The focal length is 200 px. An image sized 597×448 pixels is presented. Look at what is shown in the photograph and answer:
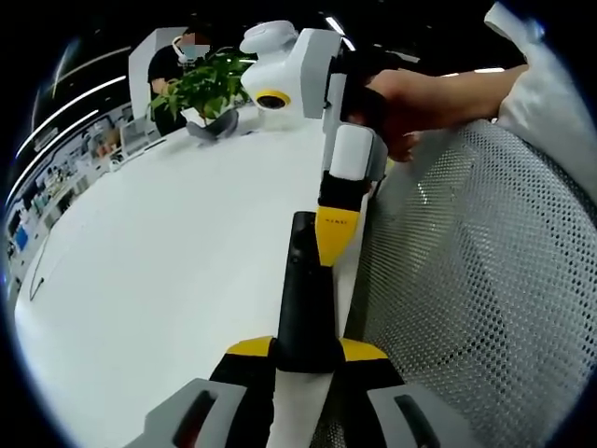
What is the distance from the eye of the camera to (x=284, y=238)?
7.82 inches

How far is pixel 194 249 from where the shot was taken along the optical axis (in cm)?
18.7

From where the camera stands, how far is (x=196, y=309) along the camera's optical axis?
0.14m

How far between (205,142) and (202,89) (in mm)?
185

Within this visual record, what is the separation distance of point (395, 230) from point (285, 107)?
14.9 cm

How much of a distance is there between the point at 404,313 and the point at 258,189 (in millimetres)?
240

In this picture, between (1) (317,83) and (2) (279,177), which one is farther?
(2) (279,177)

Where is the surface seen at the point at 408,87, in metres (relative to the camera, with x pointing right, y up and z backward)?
(0.073, 0.112, -0.098)

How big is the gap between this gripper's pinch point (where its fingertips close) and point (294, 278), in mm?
28

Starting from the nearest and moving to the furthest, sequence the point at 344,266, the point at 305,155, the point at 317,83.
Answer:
the point at 317,83 < the point at 344,266 < the point at 305,155

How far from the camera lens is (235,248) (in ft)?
0.62

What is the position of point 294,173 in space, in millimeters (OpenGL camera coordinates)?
(-23, 110, -308)

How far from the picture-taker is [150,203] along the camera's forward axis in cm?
26.0

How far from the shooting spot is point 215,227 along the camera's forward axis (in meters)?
0.21

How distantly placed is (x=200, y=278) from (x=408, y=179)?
0.23 meters

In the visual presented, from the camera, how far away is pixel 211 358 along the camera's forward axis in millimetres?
111

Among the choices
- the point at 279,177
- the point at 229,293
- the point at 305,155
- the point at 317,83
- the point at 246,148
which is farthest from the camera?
the point at 246,148

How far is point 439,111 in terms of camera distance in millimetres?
106

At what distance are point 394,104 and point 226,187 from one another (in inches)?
10.10

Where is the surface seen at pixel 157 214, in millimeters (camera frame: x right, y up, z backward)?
(-233, 41, -237)

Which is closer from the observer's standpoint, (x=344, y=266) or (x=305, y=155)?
(x=344, y=266)

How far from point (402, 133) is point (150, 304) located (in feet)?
0.88

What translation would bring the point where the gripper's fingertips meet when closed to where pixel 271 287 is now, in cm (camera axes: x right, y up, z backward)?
(-2.8, 1.2, -3.3)

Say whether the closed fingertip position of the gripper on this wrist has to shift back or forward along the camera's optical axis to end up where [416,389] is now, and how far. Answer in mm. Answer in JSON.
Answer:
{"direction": "back", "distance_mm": 75}

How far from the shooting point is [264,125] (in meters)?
0.52

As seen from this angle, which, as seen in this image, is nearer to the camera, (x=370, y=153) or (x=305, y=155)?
(x=370, y=153)

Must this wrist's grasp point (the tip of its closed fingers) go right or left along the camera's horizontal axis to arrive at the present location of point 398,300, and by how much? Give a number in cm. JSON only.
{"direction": "right", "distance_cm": 7.5}
